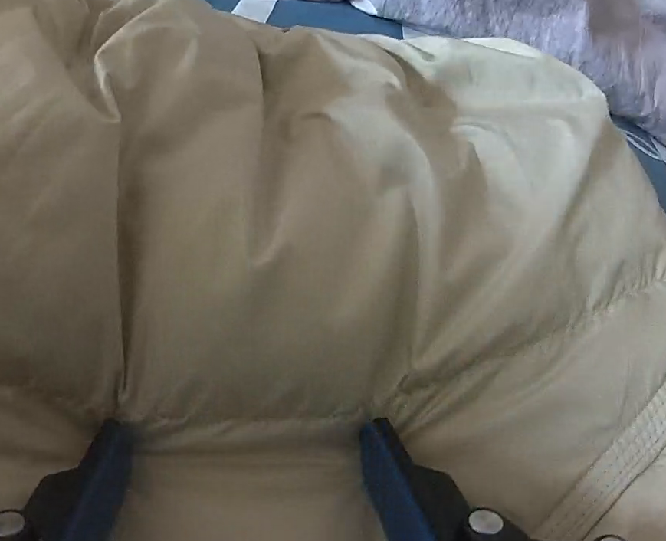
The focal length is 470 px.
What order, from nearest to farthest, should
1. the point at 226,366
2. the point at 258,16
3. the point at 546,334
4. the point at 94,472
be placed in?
the point at 94,472 → the point at 226,366 → the point at 546,334 → the point at 258,16

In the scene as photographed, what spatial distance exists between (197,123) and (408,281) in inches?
2.60

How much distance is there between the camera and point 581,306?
12.5 cm

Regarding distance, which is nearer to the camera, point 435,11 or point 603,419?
point 603,419

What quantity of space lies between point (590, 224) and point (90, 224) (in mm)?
138

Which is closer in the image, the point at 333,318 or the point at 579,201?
the point at 333,318

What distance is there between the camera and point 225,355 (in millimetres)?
99

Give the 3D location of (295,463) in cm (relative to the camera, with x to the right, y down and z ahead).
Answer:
(-0.8, 4.6, 10.6)

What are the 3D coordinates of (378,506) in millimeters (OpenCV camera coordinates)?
(12, 52, 96)

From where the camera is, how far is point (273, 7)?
1.103 feet

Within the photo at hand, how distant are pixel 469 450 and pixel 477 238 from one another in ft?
0.180

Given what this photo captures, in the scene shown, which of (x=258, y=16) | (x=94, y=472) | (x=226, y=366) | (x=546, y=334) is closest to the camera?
(x=94, y=472)

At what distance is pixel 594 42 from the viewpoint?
30.0cm

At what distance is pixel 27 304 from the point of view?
0.085 metres

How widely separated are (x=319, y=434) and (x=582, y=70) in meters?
0.362

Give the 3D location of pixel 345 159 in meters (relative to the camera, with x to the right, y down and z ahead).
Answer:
(0.004, -0.029, 0.123)

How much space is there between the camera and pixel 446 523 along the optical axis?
0.249 ft

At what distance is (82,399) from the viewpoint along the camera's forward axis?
96mm

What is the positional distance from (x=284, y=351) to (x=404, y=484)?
0.039 m

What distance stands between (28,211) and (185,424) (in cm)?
6.0

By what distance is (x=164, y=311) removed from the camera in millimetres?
97

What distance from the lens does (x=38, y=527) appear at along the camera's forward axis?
0.060 meters
